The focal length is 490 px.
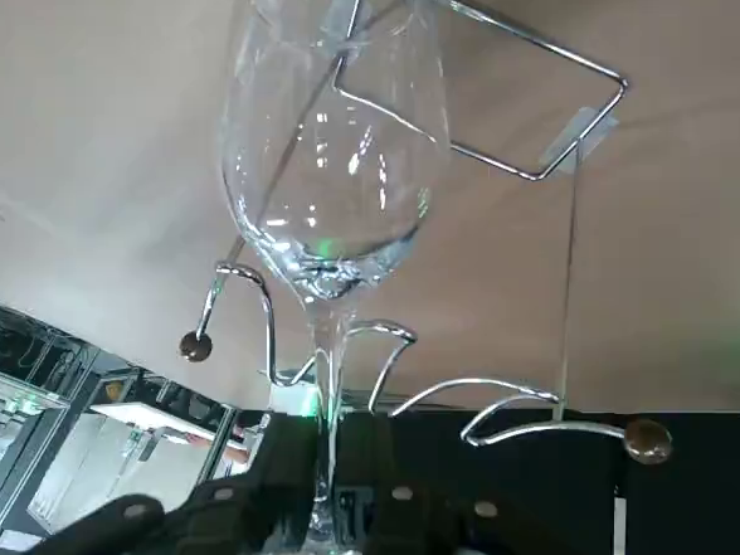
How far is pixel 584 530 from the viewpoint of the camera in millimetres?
1232

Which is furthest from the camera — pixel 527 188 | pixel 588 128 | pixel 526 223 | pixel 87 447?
pixel 87 447

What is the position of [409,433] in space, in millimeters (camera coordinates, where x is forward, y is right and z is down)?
(1193, 97, 384)

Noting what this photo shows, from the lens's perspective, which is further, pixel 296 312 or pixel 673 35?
pixel 296 312

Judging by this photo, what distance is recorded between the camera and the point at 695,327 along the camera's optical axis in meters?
0.56

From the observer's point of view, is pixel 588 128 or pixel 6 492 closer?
pixel 588 128

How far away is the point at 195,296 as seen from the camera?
36.11 inches

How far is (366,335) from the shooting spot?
849 mm

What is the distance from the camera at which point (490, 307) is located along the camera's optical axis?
0.65 m

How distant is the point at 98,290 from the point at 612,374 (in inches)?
39.72

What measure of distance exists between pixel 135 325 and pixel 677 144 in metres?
1.18

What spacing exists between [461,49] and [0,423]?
587.0cm

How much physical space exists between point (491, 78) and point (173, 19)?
0.26 meters

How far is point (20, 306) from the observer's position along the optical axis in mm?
1353

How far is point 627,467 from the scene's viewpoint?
124.9cm

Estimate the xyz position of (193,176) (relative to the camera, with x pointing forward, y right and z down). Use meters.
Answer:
(0.580, -0.212, -0.121)

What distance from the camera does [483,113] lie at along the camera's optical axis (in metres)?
0.39

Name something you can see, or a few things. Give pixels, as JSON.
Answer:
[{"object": "goblet", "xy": [326, 166]}]
